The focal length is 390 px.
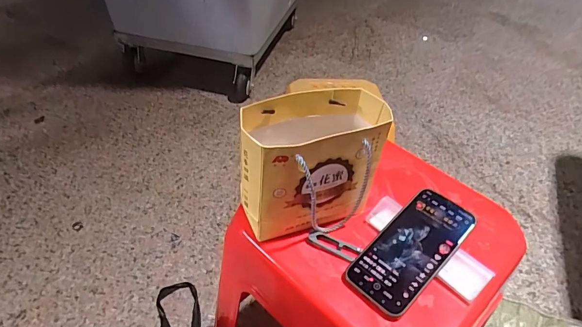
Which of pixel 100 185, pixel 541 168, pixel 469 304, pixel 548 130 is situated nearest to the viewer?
pixel 469 304

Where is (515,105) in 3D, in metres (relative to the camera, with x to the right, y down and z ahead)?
(0.879, -0.226, 1.540)

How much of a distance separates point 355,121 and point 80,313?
2.550 feet

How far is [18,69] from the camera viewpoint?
1.541 metres

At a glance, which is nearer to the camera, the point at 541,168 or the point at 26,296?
the point at 26,296

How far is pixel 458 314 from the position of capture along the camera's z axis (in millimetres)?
415

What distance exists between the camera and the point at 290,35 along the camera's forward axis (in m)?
1.934

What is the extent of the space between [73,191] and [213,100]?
58.0 centimetres

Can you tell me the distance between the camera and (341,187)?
0.443 metres

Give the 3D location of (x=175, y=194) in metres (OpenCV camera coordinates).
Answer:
(-0.338, 0.092, 1.123)

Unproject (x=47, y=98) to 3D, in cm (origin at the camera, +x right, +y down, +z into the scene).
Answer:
(-86.2, -23.0, 137.3)

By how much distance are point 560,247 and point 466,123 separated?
21.21 inches

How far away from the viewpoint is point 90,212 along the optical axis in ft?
3.436

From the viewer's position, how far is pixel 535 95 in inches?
62.20

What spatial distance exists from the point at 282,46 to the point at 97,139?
2.884 feet

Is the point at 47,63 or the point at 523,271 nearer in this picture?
the point at 523,271

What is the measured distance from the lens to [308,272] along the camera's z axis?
17.40 inches

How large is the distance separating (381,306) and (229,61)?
114.0 centimetres

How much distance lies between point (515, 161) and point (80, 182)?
138.3cm

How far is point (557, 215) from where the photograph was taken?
3.784 ft

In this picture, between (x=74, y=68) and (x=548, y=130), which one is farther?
(x=74, y=68)

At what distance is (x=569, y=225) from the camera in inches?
44.30

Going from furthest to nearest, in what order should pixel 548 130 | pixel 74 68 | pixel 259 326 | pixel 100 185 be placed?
pixel 74 68
pixel 548 130
pixel 100 185
pixel 259 326
